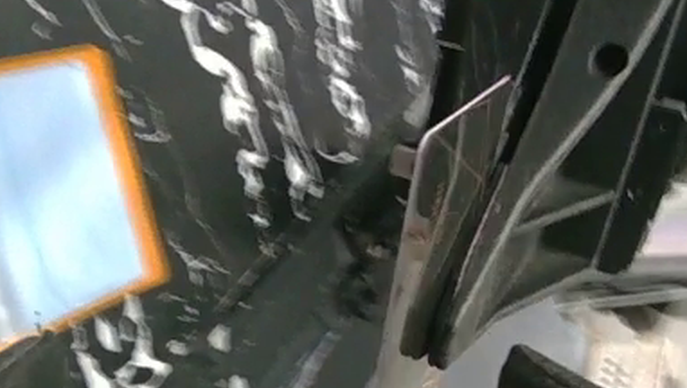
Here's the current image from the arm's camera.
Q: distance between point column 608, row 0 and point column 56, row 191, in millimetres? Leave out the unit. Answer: 209
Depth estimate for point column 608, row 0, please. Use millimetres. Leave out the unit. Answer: 190
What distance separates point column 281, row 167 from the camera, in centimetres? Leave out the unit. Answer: 43.9
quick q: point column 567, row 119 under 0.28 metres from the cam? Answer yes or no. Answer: Yes.
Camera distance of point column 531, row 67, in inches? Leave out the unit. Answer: 7.7
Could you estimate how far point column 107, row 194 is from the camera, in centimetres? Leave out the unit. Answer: 31.7
